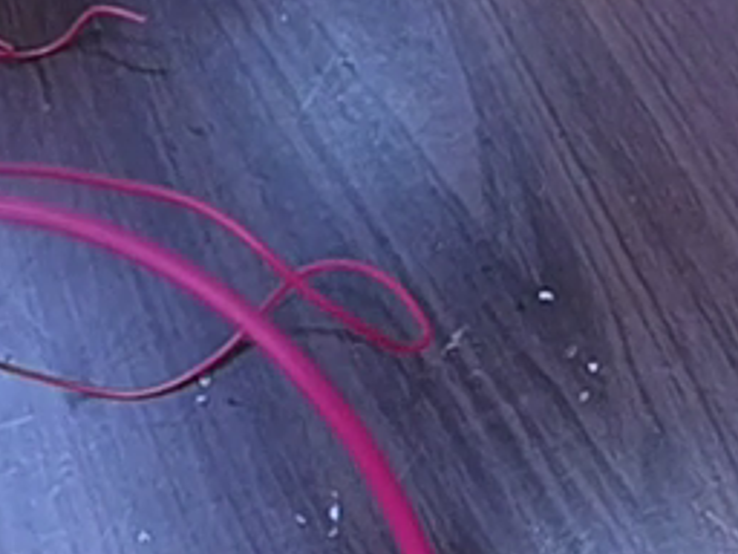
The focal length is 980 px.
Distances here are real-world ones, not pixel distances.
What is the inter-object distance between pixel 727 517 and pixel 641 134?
0.342 feet

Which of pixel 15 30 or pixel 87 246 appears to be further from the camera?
pixel 15 30

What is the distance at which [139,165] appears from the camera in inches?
10.92

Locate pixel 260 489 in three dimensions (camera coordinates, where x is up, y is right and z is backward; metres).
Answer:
(-0.052, -0.027, -0.238)

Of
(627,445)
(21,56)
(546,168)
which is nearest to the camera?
(627,445)

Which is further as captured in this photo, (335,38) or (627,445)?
(335,38)

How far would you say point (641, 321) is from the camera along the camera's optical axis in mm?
238

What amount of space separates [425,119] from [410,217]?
0.030 metres

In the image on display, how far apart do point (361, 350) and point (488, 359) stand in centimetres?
3.2

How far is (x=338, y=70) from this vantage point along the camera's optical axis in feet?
0.911

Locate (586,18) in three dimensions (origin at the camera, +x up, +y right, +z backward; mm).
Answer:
(75, 63, -272)

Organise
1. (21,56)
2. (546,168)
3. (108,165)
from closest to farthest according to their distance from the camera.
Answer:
1. (546,168)
2. (108,165)
3. (21,56)

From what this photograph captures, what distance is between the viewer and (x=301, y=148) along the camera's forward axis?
27.0 centimetres

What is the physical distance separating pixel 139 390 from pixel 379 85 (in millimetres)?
107

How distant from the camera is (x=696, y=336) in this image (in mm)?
234

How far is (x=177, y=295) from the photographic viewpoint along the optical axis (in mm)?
261

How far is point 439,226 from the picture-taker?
0.838 feet

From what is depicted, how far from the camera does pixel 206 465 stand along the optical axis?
0.796ft

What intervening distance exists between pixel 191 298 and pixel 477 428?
8.3 cm

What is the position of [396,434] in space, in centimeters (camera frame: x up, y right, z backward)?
(-3.8, 0.7, -23.8)

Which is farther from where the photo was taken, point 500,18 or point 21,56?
point 21,56

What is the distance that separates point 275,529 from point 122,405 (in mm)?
53

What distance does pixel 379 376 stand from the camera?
0.800 ft
